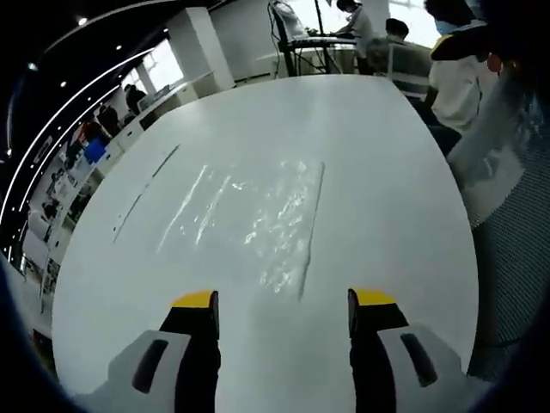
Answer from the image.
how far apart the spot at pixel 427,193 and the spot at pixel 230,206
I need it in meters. ~0.253 meters
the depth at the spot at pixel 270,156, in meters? ~0.276 meters
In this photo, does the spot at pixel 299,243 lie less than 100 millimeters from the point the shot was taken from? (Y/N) N
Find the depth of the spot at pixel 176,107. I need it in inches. ~95.7 inches
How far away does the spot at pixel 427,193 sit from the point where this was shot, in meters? ~0.168 meters
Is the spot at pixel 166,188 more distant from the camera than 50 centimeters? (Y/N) N
